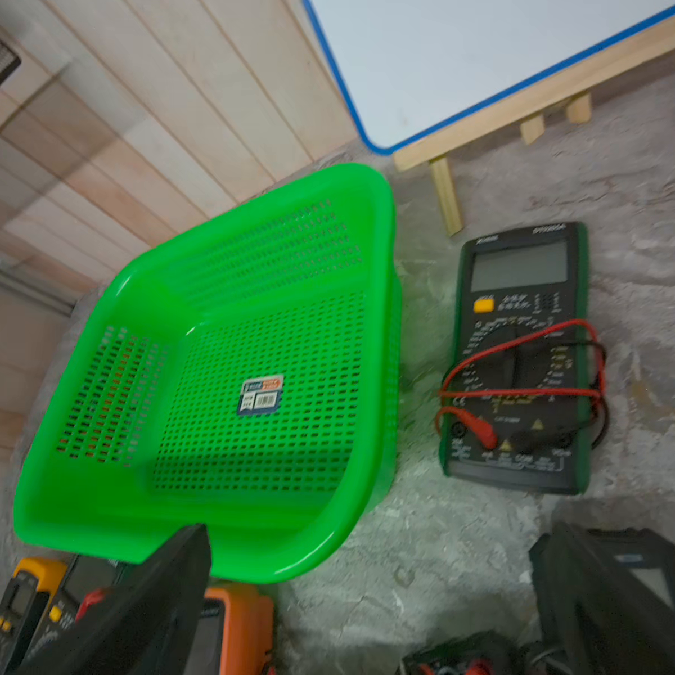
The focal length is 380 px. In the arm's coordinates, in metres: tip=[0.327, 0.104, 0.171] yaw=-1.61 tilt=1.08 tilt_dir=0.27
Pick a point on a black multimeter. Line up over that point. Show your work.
Black multimeter: at (521, 291)
Where the gripper would land: (524, 562)
Offset right in the picture ≈ 0.032 m
Offset up in the picture ≈ 0.148 m
Picture right, in the arm's axes = (cos(yaw), sin(yaw)) = (cos(-1.61), sin(-1.61)) = (-0.039, -0.999)
Picture up, in the arm's axes = (-sin(yaw), cos(yaw)) = (0.999, -0.039)
Move = offset right * picture right + offset up * picture up = 0.032 * (-0.039, -0.999) + 0.148 * (0.999, -0.039) = (0.147, -0.038) m
Target = tip + move = (0.327, 0.104) + (0.147, -0.038) = (0.474, 0.066) m
Distance to move = sqrt(0.147^2 + (-0.038)^2) = 0.152 m
Already lined up (within 0.02 m)? 0.152 >= 0.02, so no
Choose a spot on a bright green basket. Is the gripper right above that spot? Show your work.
Bright green basket: at (270, 293)
Where the gripper would land: (524, 562)
Offset right in the picture ≈ -0.224 m
Offset up in the picture ≈ 0.242 m
Picture right, in the arm's axes = (cos(yaw), sin(yaw)) = (cos(-1.61), sin(-1.61)) = (-0.039, -0.999)
Picture up, in the arm's axes = (-sin(yaw), cos(yaw)) = (0.999, -0.039)
Move = offset right * picture right + offset up * picture up = -0.224 * (-0.039, -0.999) + 0.242 * (0.999, -0.039) = (0.250, 0.214) m
Target = tip + move = (0.327, 0.104) + (0.250, 0.214) = (0.577, 0.318) m
Distance to move = sqrt(0.250^2 + 0.214^2) = 0.329 m
Lined up (within 0.02 m)? 0.329 >= 0.02, so no
